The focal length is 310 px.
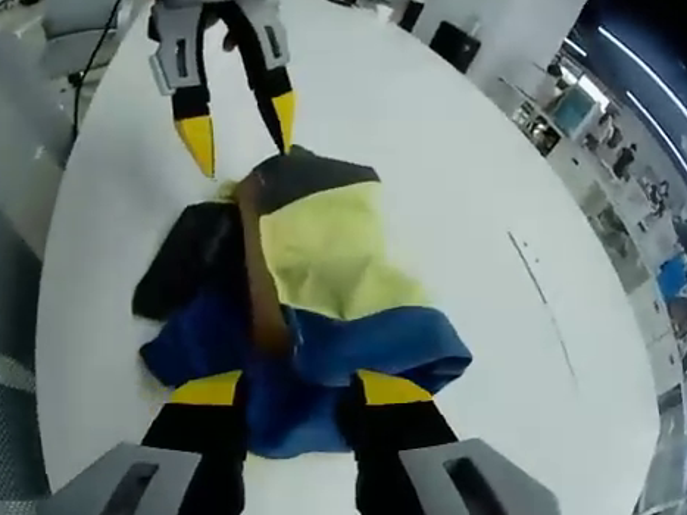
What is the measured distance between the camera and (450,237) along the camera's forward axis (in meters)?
0.370

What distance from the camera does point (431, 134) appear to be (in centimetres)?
52.7

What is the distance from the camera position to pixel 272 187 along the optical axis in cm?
23.7

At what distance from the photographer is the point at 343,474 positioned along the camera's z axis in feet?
0.588

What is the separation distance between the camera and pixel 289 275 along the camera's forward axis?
19.4cm

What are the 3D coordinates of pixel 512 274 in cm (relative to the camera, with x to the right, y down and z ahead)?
(23.8, 2.6, 39.0)

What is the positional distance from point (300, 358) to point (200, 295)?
0.079 meters

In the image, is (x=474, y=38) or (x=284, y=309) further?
(x=474, y=38)

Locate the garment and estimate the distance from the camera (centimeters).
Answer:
(327, 261), 19.1 centimeters

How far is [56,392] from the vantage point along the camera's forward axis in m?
0.122

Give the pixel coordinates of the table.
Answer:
(467, 150)

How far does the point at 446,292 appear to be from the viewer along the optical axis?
1.033ft

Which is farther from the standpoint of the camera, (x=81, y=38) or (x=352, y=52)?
(x=81, y=38)

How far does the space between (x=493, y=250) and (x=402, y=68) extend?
610mm

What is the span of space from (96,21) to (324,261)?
1853mm

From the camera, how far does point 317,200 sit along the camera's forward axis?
247mm

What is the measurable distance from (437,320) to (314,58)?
59.2 centimetres

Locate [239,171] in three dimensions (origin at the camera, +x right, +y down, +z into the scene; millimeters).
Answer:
(-103, -86, 291)

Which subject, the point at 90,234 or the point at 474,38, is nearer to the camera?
the point at 90,234
